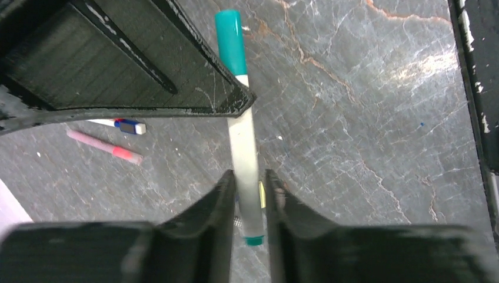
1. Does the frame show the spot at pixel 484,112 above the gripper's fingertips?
Yes.
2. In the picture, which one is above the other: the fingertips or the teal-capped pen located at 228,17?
The teal-capped pen located at 228,17 appears above the fingertips in the picture.
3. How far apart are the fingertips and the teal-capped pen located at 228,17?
0.083 m, roughly.
